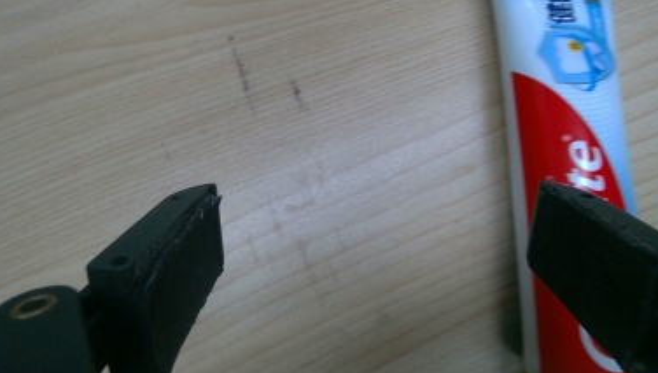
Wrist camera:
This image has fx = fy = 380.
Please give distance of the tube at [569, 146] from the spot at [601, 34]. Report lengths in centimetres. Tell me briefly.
5.2 cm or so.

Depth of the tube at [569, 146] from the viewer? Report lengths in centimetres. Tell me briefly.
Maybe 12.7 cm.

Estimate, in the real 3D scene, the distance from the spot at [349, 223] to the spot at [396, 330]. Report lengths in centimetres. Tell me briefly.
~4.5 cm

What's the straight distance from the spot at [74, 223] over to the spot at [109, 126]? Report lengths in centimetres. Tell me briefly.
Roughly 4.5 cm in a straight line.

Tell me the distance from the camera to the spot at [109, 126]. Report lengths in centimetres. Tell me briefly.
Approximately 17.3 cm.

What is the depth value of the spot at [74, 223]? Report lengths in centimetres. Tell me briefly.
16.6 cm from the camera.

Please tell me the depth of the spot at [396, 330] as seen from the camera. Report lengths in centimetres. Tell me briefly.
Somewhere near 14.8 cm.

